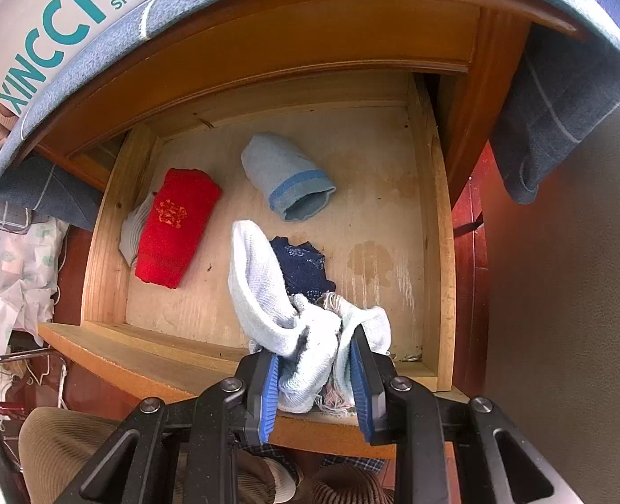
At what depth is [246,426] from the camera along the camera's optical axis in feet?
0.20

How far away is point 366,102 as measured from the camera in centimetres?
27.6

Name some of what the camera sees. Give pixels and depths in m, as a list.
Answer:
- open drawer [108, 245]: 0.265 m

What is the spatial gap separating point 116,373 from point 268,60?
20.5 centimetres

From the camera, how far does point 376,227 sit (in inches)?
9.43

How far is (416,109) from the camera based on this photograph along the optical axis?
215 mm

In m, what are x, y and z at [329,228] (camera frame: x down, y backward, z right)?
(-0.022, -0.250, 0.018)

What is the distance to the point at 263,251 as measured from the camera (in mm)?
99

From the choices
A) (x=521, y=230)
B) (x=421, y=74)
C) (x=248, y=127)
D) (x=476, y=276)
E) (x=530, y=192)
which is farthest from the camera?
(x=476, y=276)

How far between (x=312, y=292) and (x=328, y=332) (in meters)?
0.12

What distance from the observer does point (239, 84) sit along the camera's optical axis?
14.5 centimetres

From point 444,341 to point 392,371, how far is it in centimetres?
7.7

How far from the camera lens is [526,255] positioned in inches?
9.00

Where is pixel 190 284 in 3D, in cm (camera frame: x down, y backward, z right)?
(3.4, -27.2, -12.9)

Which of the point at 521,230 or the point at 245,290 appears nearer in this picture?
the point at 245,290

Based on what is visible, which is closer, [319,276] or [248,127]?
[319,276]

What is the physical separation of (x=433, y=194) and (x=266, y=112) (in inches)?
9.15

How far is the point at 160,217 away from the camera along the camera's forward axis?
23.9cm
